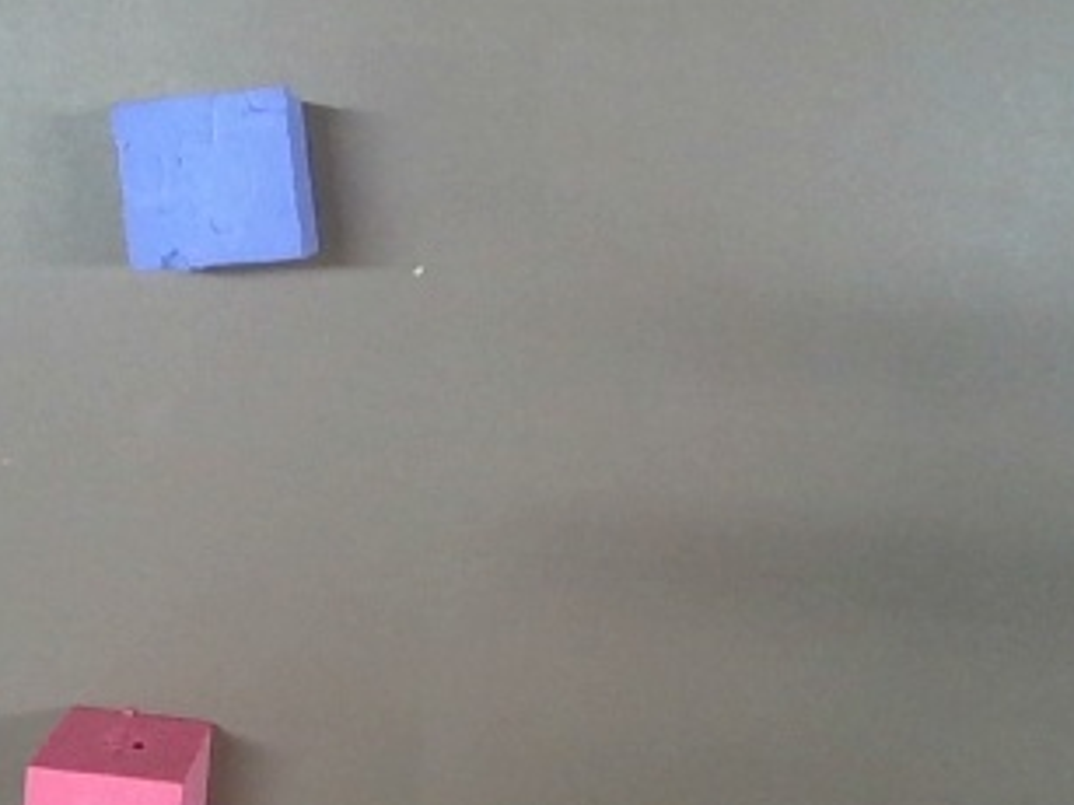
> Which is safer from a crop that removes the top part of the photo, the red-pink cube seen at column 117, row 778 or the purple-blue cube seen at column 218, row 190?
the red-pink cube
> In a NumPy image array indexed as img[row, col] with row 0 at the top, is the row index of the red-pink cube seen at column 117, row 778 larger than that of the purple-blue cube seen at column 218, row 190?
yes
